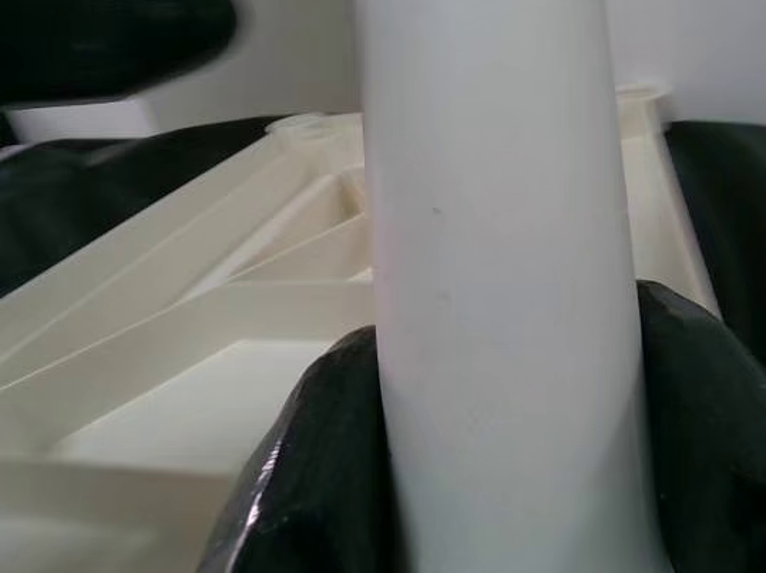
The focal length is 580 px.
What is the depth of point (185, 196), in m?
0.346
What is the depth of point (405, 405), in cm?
7.0
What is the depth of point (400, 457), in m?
0.070
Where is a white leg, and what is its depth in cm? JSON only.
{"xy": [507, 323], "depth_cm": 6.7}
